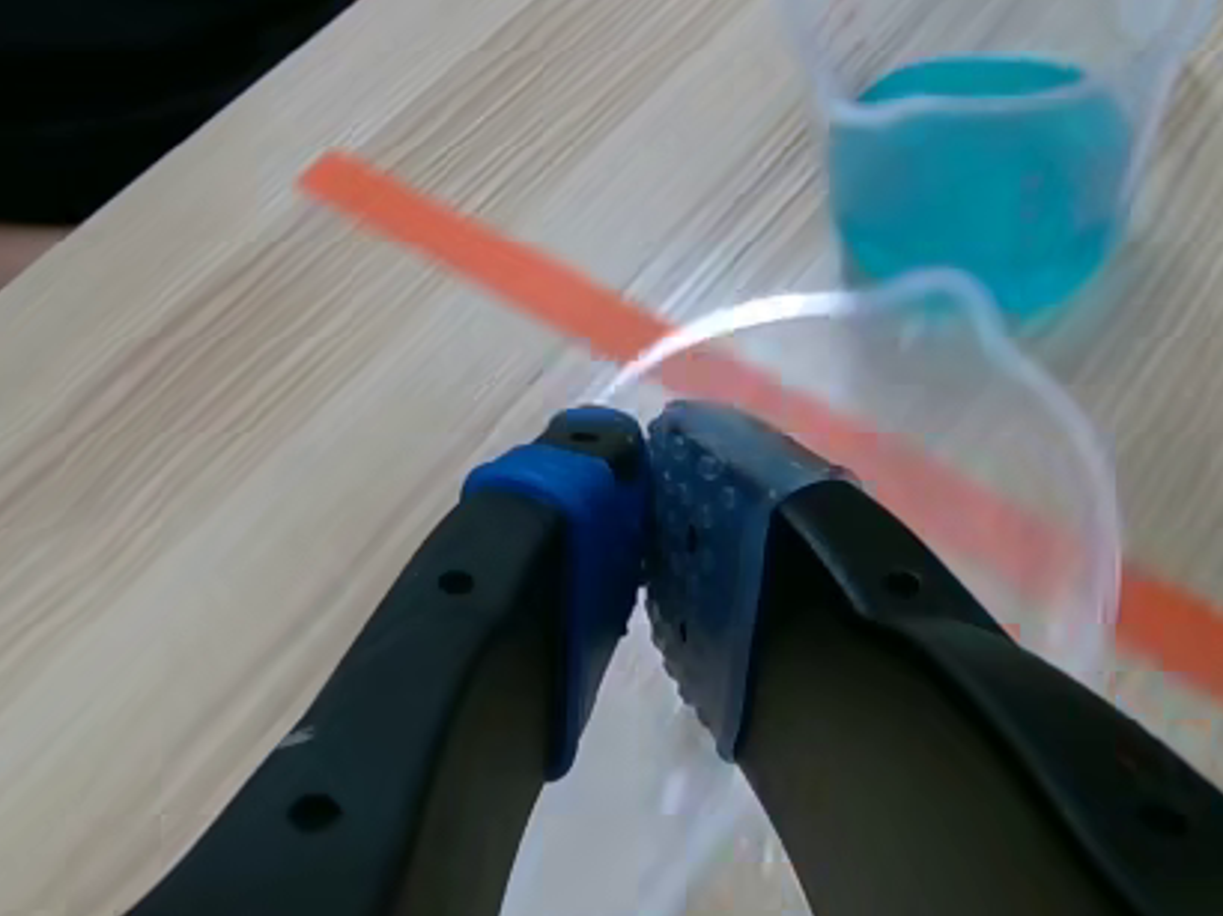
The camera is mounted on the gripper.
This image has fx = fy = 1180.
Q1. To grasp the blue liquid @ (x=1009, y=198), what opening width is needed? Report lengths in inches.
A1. 2.8

